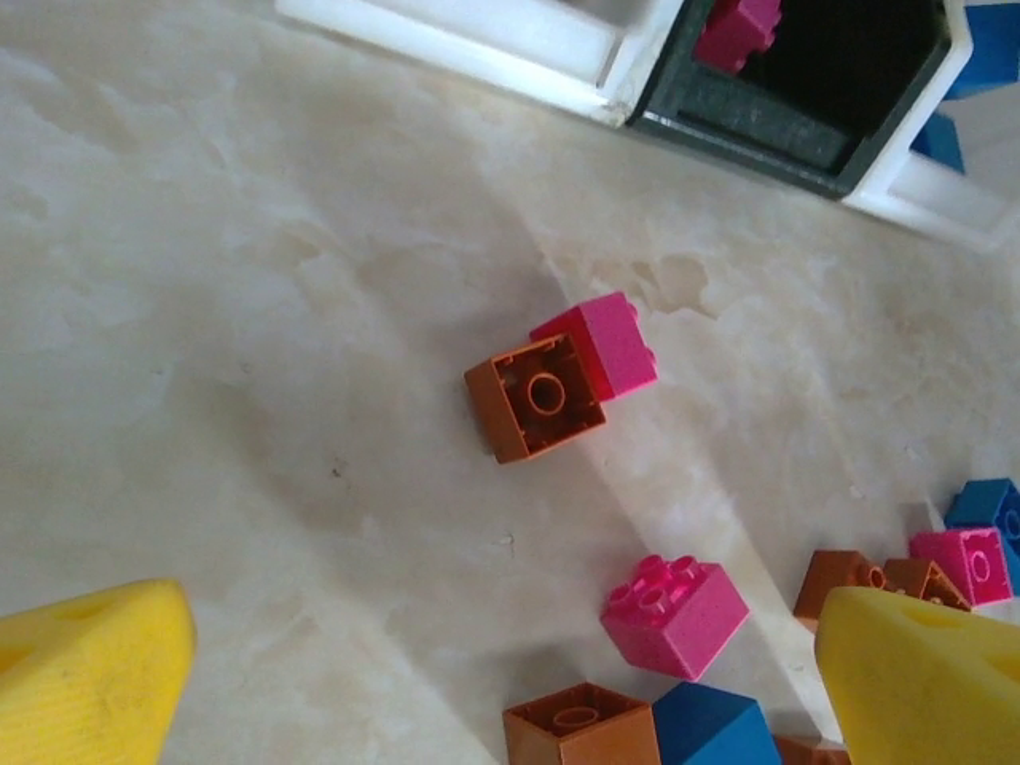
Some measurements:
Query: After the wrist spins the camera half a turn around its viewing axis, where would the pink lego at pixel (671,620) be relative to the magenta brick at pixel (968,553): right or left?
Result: right
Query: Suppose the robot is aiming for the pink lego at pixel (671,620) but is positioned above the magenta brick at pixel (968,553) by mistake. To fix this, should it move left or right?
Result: left
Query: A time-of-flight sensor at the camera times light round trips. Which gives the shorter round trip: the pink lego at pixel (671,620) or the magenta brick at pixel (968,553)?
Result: the pink lego
